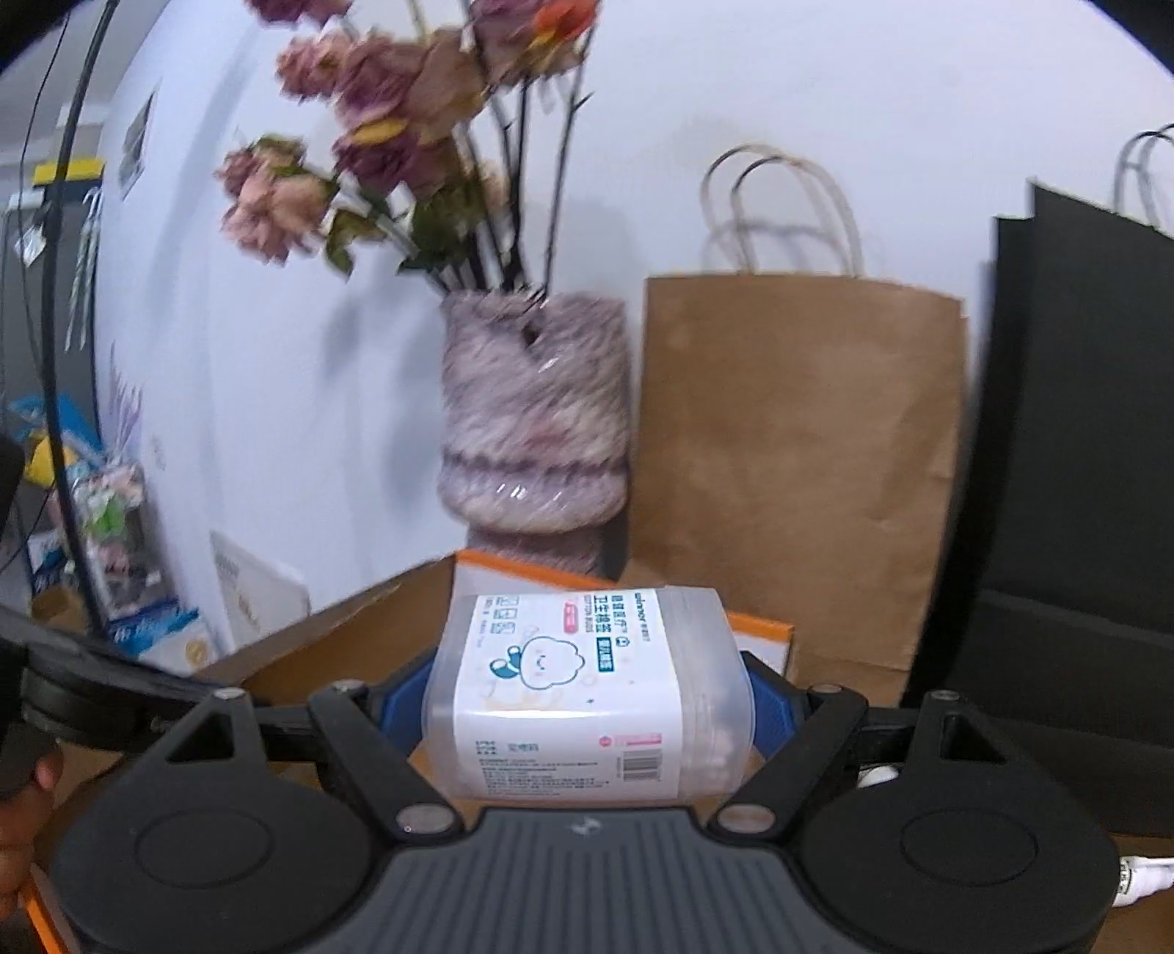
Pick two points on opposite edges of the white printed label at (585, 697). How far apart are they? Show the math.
True span ~ 4.5 cm
Endpoints: (455, 703), (679, 694)
Span in the image = sqrt((679 - 455)**2 + (703 - 694)**2) = 224 px
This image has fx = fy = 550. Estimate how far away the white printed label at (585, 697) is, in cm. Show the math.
Distance from the camera = focal length * true span / span in the image = 550 * 4.5 / 224 = 11.0 cm
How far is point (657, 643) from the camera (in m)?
0.117
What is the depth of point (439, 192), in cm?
26.4
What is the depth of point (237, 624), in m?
1.012
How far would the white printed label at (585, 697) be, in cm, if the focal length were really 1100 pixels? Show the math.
Distance from the camera = focal length * true span / span in the image = 1100 * 4.5 / 224 = 22.1 cm
